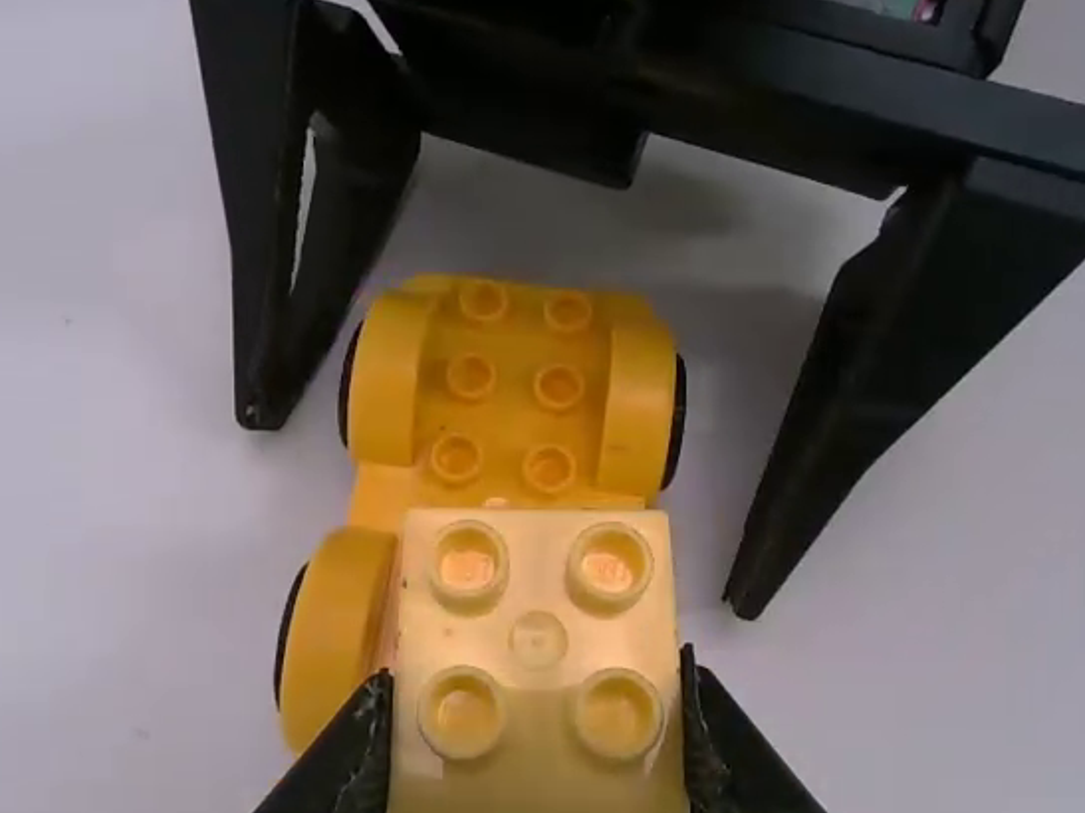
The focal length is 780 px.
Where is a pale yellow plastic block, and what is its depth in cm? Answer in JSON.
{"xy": [536, 792], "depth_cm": 8.2}
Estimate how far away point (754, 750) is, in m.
0.074
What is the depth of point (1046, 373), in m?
0.172
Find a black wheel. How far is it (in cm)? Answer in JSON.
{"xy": [681, 369], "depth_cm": 13.9}
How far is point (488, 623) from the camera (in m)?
0.090
